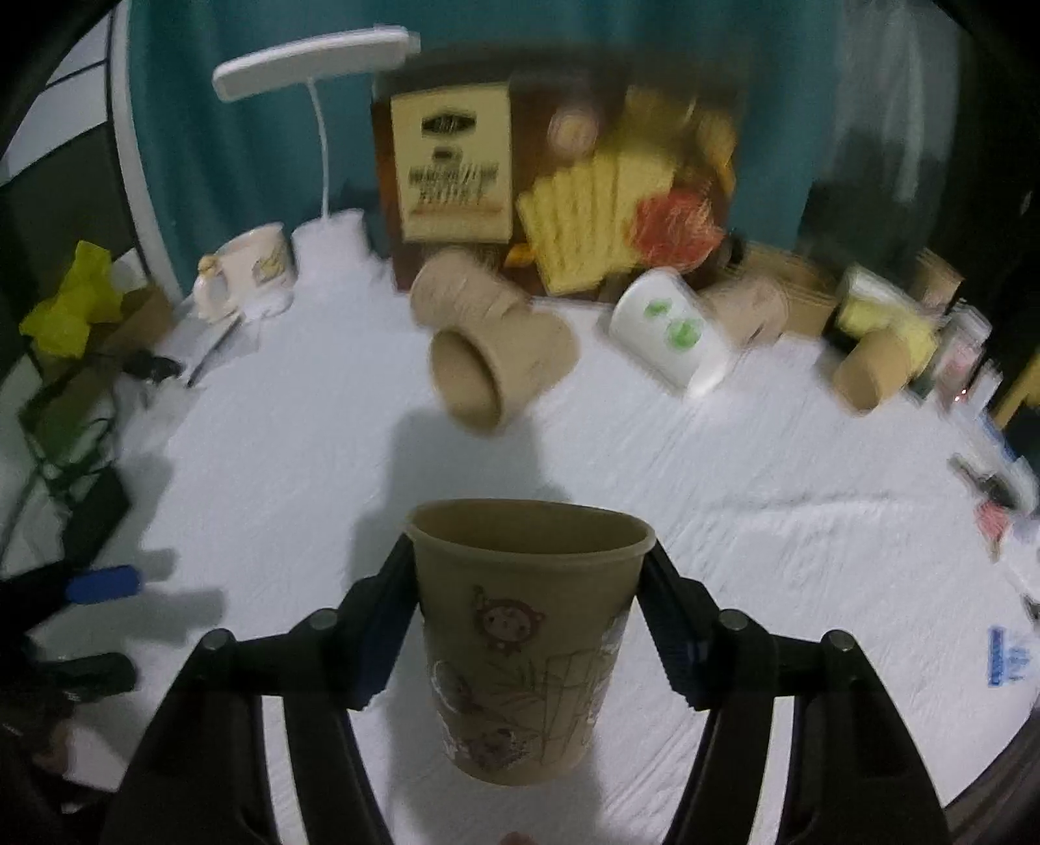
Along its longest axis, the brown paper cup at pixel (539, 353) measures 0.100 m.
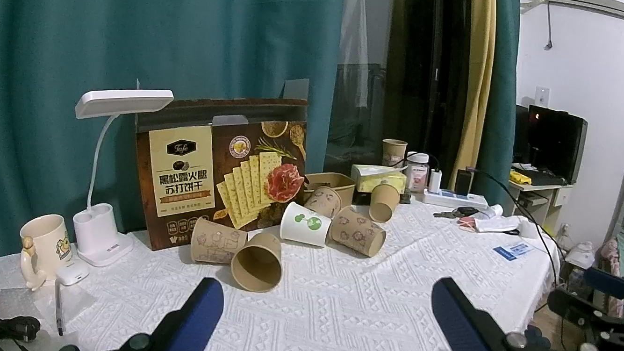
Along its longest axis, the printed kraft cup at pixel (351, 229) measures 0.098 m.
